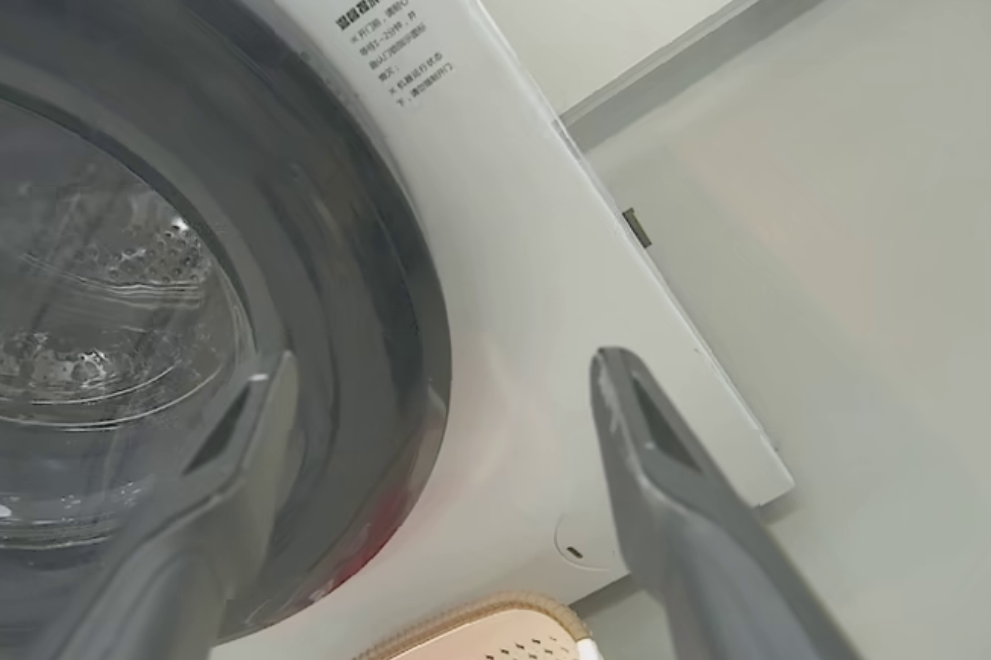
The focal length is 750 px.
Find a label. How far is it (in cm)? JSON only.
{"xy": [384, 28], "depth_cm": 30.9}
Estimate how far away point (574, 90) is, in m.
0.961
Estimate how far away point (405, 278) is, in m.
0.357
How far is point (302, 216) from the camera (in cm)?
33.8
